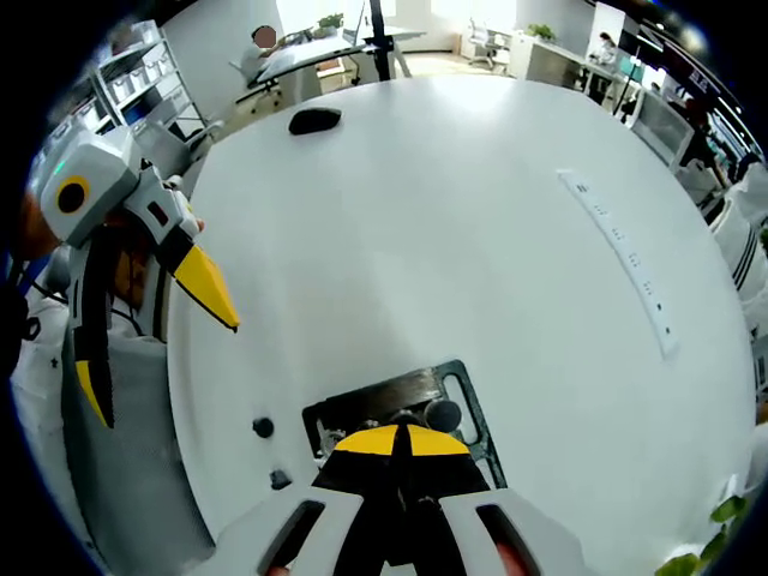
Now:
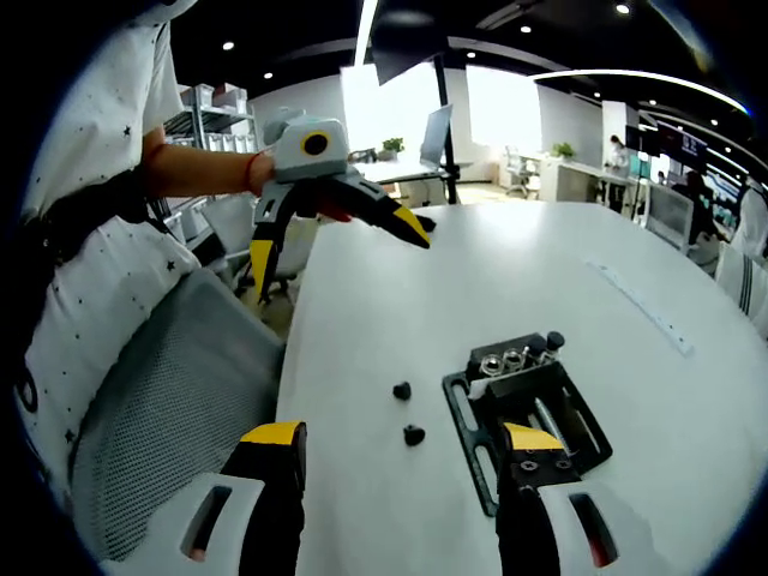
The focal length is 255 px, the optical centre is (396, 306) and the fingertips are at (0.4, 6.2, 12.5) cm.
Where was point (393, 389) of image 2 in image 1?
[252, 425]
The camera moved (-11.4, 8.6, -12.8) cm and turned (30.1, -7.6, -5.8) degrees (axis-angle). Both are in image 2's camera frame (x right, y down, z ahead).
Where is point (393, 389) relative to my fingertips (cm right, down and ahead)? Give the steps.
Same point in image 1: (252, 425)
Lens distortion: too large to triangulate
Depth by eye ≈ 24.6 cm
Right of the camera ≈ -0.3 cm
Down from the camera ≈ 8.3 cm
From the fingertips = (right, down, depth) - fingertips = (-0.3, 8.3, 24.6) - (0.4, 6.2, 12.5) = (-0.7, 2.1, 12.1) cm
Between the fingers? no
